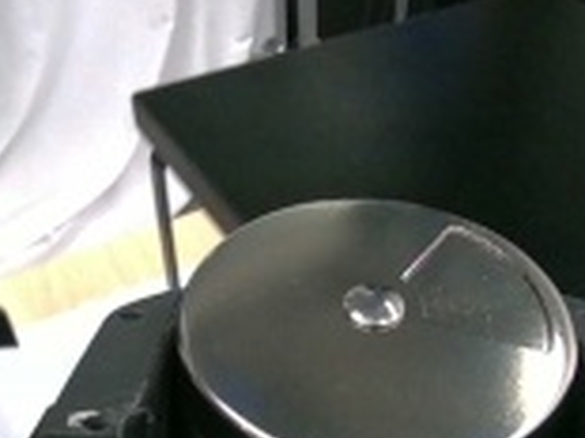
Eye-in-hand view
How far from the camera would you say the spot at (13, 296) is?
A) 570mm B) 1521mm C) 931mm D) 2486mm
A)
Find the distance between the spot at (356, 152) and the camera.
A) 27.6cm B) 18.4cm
A)
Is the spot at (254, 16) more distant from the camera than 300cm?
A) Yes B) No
B)
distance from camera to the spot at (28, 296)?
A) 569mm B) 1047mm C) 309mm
A)
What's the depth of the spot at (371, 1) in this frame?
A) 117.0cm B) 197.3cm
B)
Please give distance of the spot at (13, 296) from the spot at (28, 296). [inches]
0.4in.
